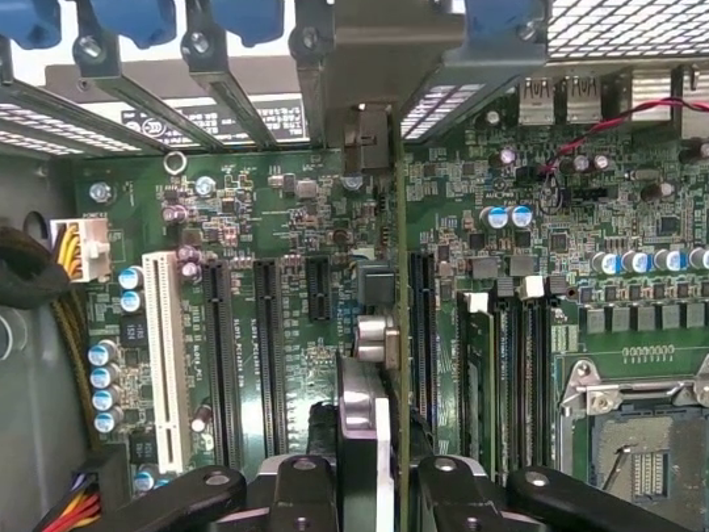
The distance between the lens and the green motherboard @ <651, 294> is 8.5 inches.
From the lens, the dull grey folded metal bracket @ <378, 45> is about 3.6 inches away.
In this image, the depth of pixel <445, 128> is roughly 6.9 inches.
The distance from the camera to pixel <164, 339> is 7.7 inches.
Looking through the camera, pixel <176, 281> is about 7.9 inches away.
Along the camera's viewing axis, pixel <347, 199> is 8.1 inches out.
